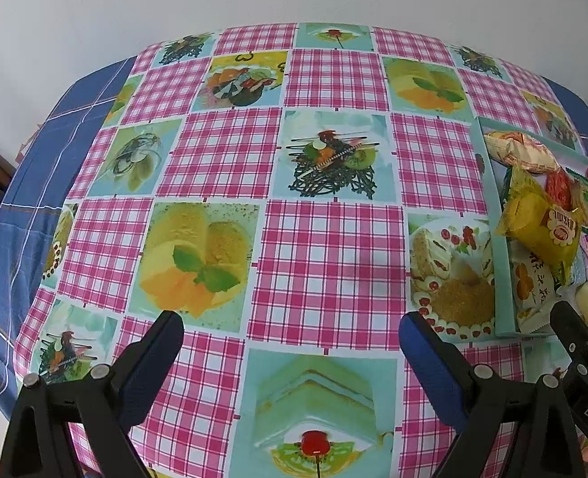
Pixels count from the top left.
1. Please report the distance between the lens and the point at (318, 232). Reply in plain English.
Estimated at 9.2 inches.
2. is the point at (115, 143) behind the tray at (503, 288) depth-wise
yep
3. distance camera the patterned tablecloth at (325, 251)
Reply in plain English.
It's roughly 9.0 inches from the lens.
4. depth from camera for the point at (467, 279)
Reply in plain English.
The depth is 8.1 inches.
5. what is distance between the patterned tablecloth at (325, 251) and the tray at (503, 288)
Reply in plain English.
Straight line: 6.3 inches.
